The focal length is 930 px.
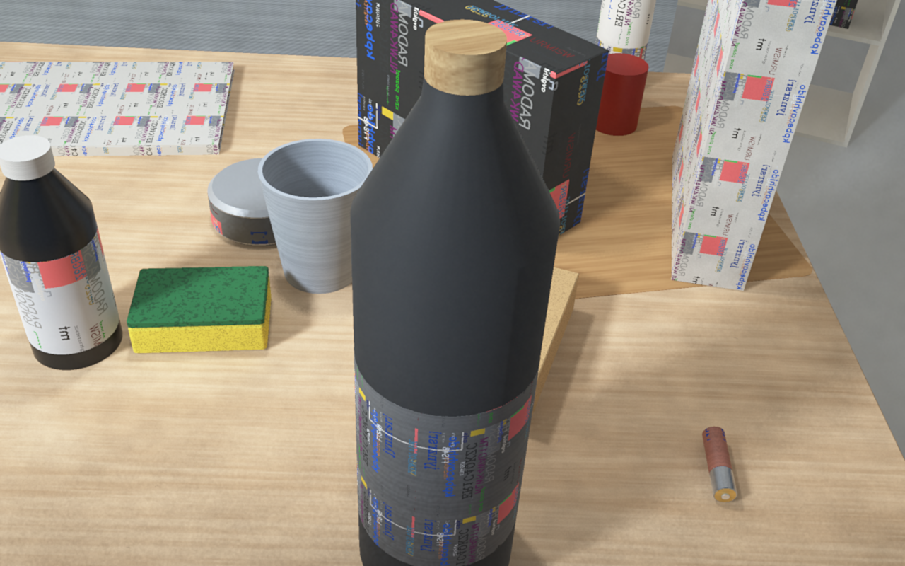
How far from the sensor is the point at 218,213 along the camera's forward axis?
2.403ft

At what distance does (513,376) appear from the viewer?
0.403 metres

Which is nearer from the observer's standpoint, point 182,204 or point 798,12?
point 798,12

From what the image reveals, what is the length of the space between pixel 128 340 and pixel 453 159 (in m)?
0.393

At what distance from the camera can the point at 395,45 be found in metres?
0.767

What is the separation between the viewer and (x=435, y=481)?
1.418 ft

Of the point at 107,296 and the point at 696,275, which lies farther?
the point at 696,275

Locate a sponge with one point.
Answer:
(200, 309)

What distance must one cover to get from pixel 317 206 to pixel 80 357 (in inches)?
7.42

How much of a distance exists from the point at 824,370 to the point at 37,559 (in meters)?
0.527

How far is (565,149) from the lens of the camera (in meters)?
0.713

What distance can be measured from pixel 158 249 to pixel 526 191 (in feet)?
1.496

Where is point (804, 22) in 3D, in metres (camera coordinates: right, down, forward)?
(0.224, -0.166, 0.590)

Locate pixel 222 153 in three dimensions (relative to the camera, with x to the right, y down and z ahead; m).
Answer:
(-0.211, -0.119, 0.849)

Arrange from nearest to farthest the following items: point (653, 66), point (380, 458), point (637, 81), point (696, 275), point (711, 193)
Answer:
point (380, 458) → point (711, 193) → point (696, 275) → point (637, 81) → point (653, 66)

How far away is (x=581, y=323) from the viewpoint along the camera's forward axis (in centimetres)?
69.0

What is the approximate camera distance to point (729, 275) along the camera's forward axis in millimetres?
721

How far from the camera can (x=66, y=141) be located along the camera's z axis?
83.3 cm
